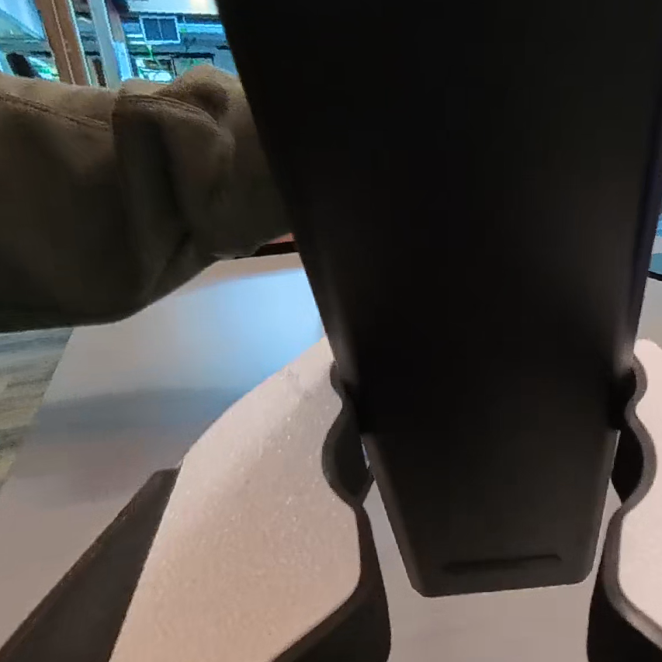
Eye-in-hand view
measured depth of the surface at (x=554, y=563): 13.0 centimeters
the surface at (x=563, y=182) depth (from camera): 7.8 centimeters
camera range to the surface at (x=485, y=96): 7.3 centimeters
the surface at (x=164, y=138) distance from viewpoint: 36.1 centimeters
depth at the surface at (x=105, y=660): 7.1 centimeters
